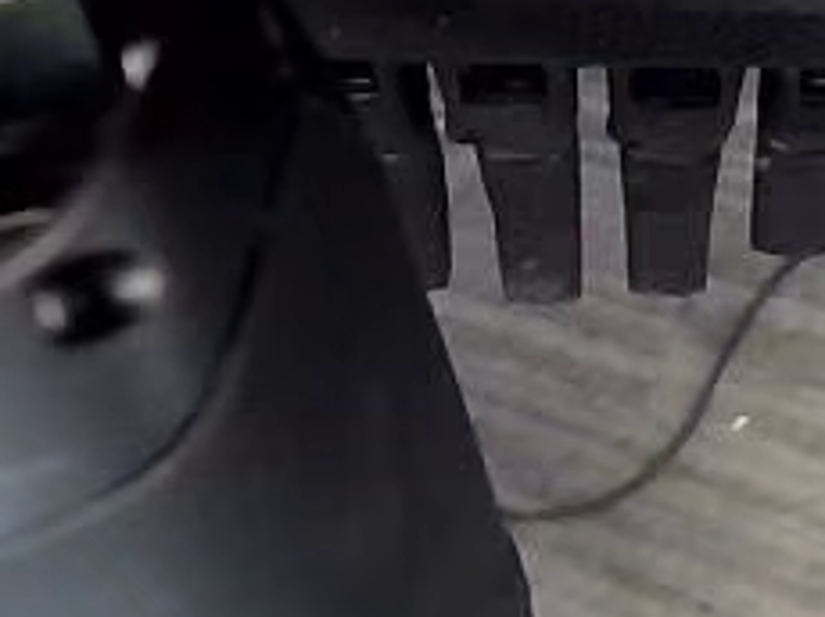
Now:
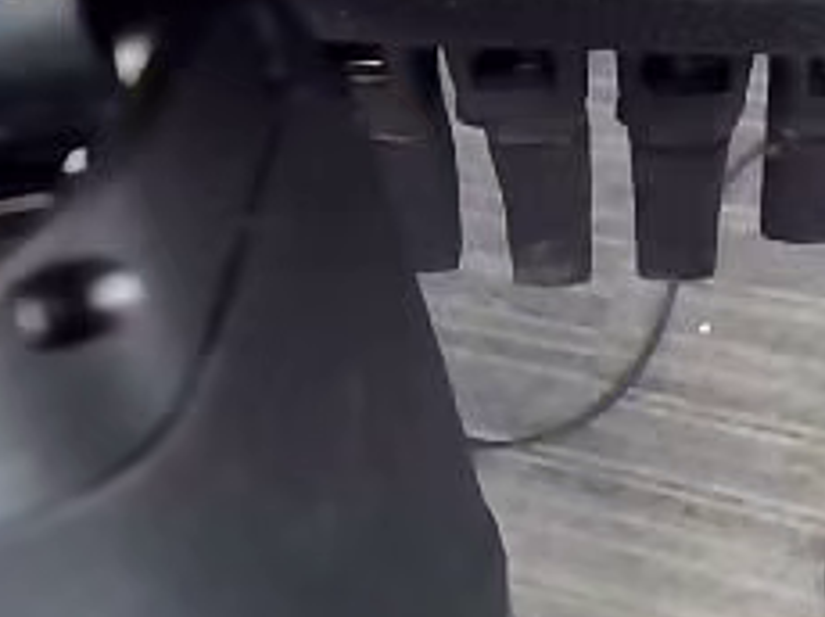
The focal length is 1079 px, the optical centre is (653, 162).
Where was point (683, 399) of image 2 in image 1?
[714, 492]
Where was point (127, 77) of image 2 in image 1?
on the gripper
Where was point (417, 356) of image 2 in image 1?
on the gripper
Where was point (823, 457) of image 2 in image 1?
out of view
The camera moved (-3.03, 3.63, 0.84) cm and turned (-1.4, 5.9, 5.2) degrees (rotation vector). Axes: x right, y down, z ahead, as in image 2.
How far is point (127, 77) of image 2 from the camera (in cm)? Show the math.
In image 1: it moves with the camera, so can't triangulate
Depth: about 5.7 cm
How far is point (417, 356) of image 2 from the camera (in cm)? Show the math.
In image 1: it moves with the camera, so can't triangulate
Depth: about 7.7 cm
